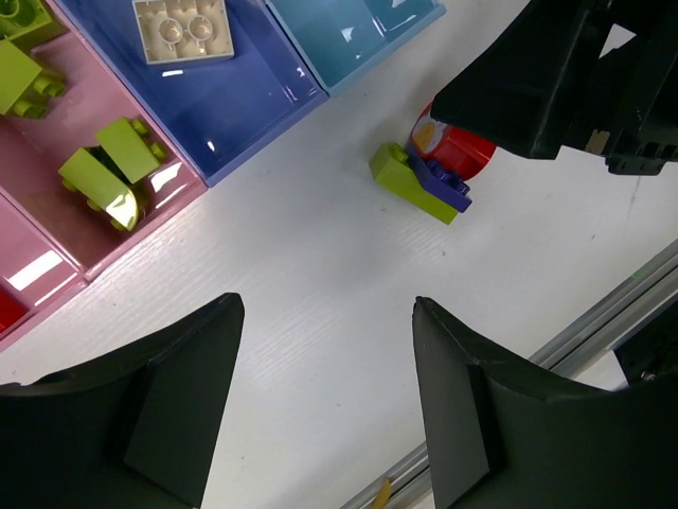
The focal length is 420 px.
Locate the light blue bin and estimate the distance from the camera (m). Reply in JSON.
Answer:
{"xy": [350, 32], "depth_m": 0.266}

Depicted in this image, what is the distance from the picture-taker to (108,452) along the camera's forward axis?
6.8cm

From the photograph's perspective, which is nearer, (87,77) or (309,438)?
(87,77)

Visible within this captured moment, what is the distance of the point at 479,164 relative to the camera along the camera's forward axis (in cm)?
25.0

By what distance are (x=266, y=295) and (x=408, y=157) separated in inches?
5.41

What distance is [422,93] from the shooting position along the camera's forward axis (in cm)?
29.0

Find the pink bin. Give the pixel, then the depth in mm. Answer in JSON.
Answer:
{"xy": [32, 159], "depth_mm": 227}

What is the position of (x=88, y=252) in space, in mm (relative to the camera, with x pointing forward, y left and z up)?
(211, 128, 3)

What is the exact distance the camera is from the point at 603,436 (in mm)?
44

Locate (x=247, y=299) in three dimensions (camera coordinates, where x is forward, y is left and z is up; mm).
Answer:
(298, 65, -29)

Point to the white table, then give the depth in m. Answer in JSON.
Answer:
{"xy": [318, 244], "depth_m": 0.300}

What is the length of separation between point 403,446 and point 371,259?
176mm

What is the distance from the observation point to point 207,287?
0.947ft

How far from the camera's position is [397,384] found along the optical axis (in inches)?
13.63

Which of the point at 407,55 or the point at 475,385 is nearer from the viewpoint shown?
the point at 475,385

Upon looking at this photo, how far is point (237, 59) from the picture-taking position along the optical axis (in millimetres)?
254

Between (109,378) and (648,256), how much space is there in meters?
0.444

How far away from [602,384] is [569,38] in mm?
358

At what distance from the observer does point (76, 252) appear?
202 mm

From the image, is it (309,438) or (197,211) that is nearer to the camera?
(197,211)
